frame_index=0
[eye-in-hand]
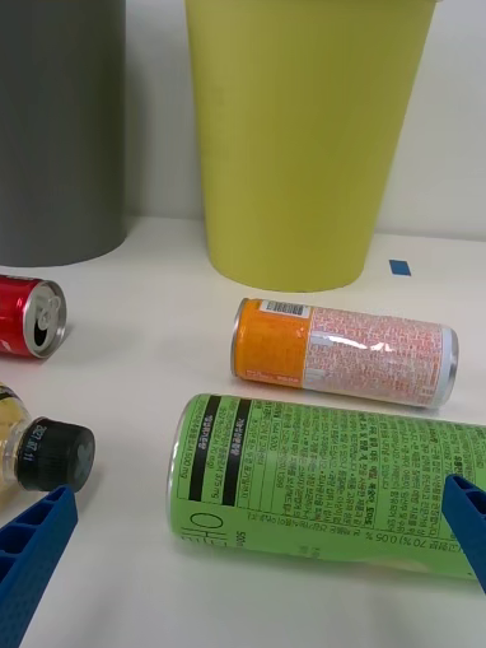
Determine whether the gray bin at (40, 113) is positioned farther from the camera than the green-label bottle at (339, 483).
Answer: yes
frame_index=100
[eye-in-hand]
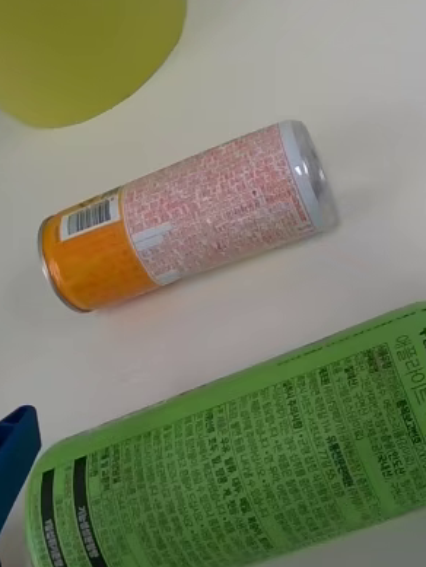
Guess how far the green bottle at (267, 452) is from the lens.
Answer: 176 mm
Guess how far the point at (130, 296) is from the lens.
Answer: 281 mm
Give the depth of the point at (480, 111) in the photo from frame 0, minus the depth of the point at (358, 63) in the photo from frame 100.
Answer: 217 mm
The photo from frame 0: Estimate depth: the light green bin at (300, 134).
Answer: 374 mm
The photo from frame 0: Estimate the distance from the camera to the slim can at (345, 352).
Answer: 292 mm
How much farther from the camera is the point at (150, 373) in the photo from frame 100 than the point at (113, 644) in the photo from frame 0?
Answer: 96 mm
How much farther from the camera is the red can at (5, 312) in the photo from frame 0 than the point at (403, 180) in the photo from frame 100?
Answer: 51 mm
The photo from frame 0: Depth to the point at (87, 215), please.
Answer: 470 mm
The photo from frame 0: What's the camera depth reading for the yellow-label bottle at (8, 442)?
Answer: 214 mm
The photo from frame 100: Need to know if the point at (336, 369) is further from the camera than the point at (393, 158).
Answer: no
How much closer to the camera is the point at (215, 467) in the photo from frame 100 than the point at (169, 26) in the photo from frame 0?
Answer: 332 mm
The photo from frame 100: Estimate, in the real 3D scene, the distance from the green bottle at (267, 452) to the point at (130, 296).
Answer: 127 mm
